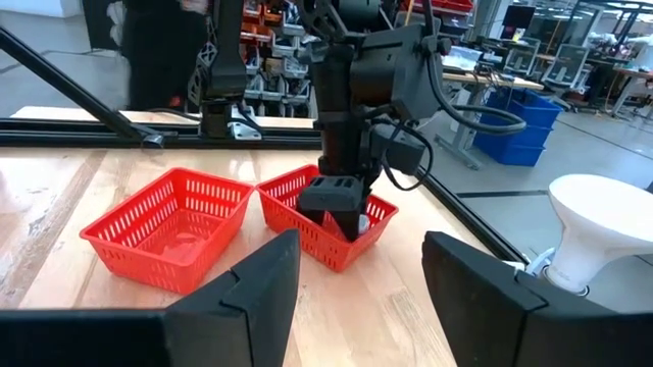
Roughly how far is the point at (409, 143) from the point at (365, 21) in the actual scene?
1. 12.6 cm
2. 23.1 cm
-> 1
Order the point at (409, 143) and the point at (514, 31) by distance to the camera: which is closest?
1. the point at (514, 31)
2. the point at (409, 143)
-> 2
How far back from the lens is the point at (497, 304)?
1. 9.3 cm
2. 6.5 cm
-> 2
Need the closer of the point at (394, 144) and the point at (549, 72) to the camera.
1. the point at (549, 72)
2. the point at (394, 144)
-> 2
